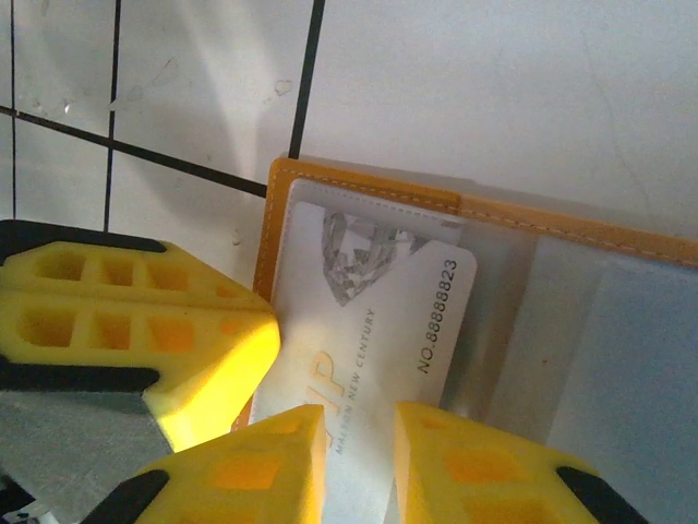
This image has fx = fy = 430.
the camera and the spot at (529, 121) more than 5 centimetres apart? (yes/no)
yes

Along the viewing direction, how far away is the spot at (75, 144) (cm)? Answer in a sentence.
The spot at (75, 144) appears at a camera distance of 19.2 centimetres.

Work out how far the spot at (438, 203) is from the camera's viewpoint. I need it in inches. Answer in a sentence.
The spot at (438, 203) is at a depth of 3.8 inches.

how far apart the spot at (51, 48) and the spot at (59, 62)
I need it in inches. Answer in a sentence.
As the crow flies, the spot at (51, 48) to the spot at (59, 62) is 0.4 inches.

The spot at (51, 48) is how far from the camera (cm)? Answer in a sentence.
The camera is separated from the spot at (51, 48) by 19.5 centimetres.

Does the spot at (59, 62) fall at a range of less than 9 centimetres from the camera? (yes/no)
no

